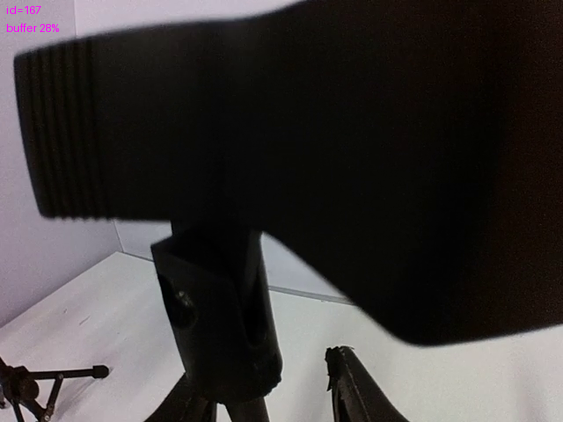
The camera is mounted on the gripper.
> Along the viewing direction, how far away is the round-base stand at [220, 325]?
2.0 inches
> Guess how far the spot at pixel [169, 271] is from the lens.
1.9 inches
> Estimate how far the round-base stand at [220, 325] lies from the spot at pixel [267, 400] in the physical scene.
10.5 inches
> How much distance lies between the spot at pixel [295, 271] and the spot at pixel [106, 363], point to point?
11.6 inches
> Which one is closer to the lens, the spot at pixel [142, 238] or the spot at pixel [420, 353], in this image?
the spot at pixel [420, 353]
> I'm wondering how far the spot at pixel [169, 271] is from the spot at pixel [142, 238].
23.3 inches
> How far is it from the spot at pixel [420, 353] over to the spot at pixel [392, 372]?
1.6 inches
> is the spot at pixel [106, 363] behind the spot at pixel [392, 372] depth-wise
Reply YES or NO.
YES
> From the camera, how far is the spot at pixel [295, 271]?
17.3 inches
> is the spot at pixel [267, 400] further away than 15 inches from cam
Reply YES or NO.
NO
